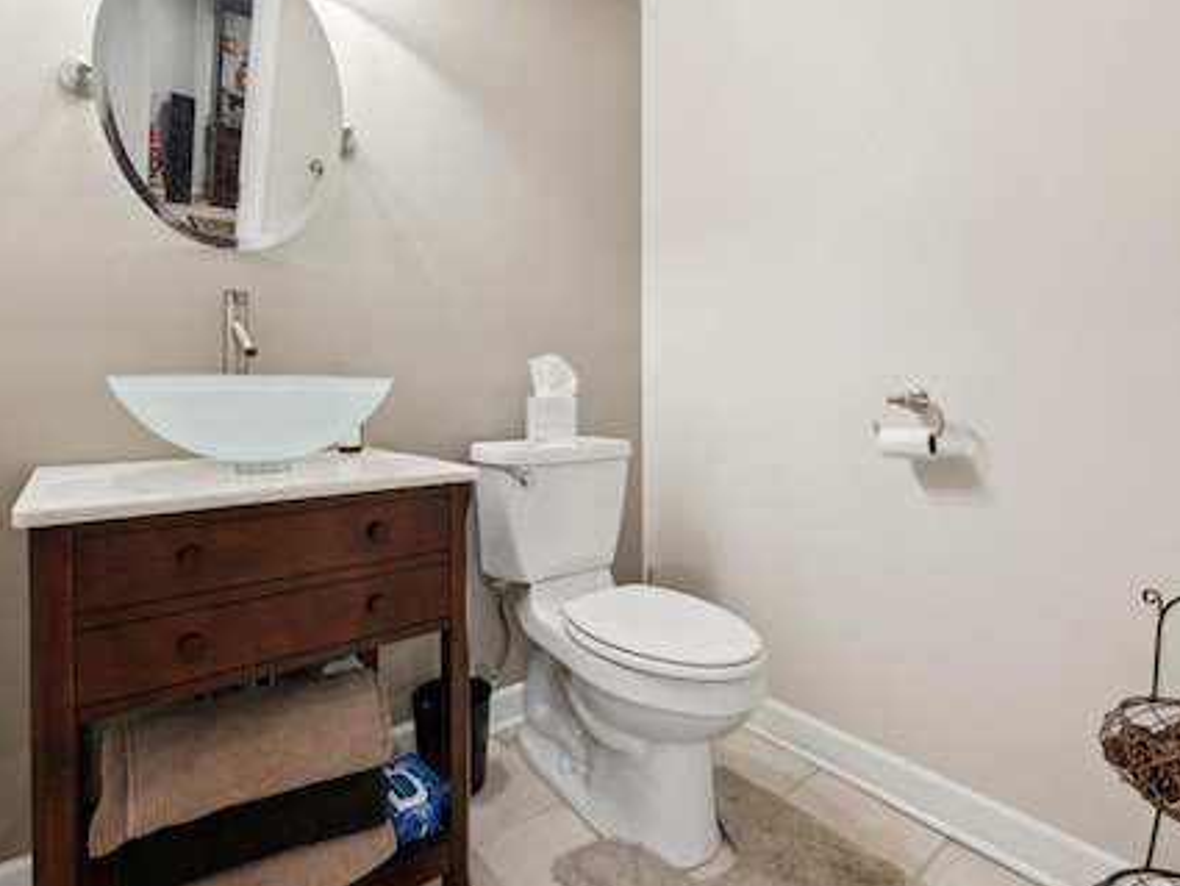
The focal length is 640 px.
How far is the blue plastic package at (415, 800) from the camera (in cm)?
120.7
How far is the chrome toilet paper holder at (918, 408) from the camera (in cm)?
136.9
